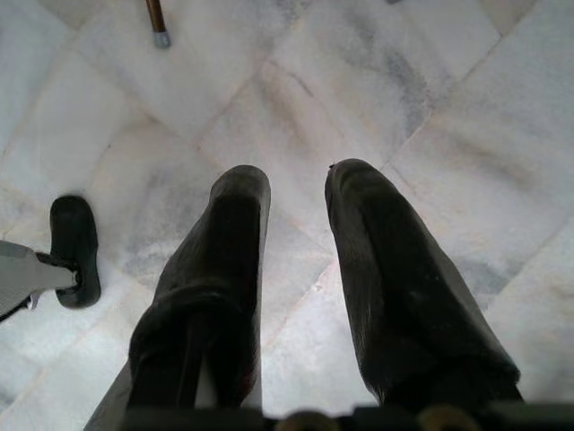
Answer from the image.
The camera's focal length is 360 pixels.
Q: So how far away from us is the floor at 430,107 in this picture in inches?
A: approx. 26.1 in
Q: closer one? point 307,389 / point 504,410
A: point 504,410
Q: Camera distance of point 143,252 in inches?
A: approx. 25.2 in
Q: How far does point 470,245 lie from the point of view of this shot in inches?
A: approx. 26.6 in
